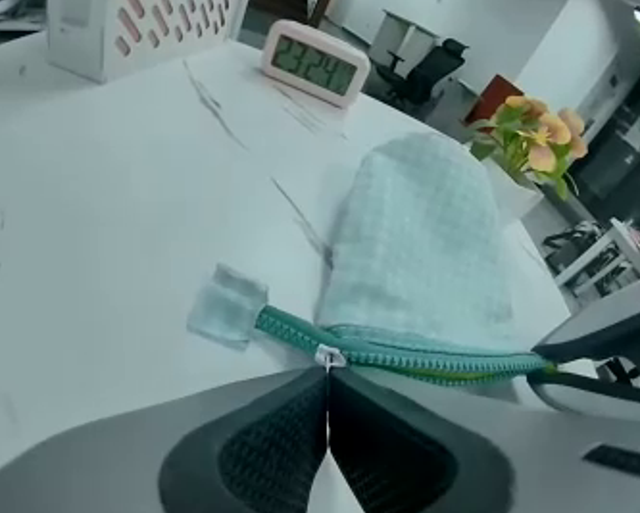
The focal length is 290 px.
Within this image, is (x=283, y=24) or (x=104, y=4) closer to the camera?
(x=104, y=4)

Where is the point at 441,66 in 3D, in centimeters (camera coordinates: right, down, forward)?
(125.7, -194.7, 247.9)

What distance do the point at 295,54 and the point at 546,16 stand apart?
3417mm

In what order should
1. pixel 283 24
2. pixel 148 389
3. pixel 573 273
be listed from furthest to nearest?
pixel 573 273
pixel 283 24
pixel 148 389

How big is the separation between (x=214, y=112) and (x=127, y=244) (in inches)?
6.40

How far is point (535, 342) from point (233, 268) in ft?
0.78

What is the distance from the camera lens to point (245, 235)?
0.16m

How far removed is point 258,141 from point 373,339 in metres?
0.18

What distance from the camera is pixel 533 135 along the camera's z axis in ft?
0.68

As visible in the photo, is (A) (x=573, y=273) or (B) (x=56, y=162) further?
(A) (x=573, y=273)

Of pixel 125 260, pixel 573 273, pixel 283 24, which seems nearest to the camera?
pixel 125 260

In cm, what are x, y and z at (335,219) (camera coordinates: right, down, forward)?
(1.1, -2.6, 20.2)

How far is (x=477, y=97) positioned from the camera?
2.45m

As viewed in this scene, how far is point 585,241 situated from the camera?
196.1 centimetres

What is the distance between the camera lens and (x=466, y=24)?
2.54 metres

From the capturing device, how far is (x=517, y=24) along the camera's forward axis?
207.5cm

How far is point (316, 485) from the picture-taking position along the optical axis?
0.10m

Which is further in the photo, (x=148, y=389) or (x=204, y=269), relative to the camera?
(x=204, y=269)

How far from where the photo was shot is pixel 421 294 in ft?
0.51

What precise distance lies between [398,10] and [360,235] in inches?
188.99

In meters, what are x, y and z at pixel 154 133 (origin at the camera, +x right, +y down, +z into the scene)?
(-0.123, -0.089, 0.186)

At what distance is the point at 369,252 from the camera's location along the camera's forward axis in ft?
0.51

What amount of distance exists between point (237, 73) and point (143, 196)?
247 millimetres
